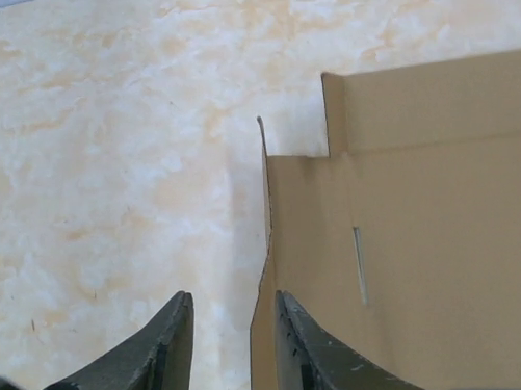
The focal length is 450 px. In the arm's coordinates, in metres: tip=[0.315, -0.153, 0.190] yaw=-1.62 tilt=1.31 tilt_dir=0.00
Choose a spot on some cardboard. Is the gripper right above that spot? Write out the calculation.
Cardboard: pixel (469, 232)
Where the gripper would land: (284, 380)
Error right in the picture ~ 0.136 m
Error up in the picture ~ 0.097 m
Picture right, in the arm's axes = (cos(yaw), sin(yaw)) = (cos(-1.62), sin(-1.62)) = (-0.049, -0.999)
Picture up, in the arm's axes = (-sin(yaw), cos(yaw)) = (0.999, -0.049)
Move = error right * picture right + error up * picture up = 0.136 * (-0.049, -0.999) + 0.097 * (0.999, -0.049) = (0.090, -0.141) m
New position = tip + move = (0.315, -0.153) + (0.090, -0.141) = (0.405, -0.294) m
Length of the move = sqrt(0.090**2 + (-0.141)**2) = 0.167 m
Lined up (within 0.02 m)? 0.167 >= 0.02, so no
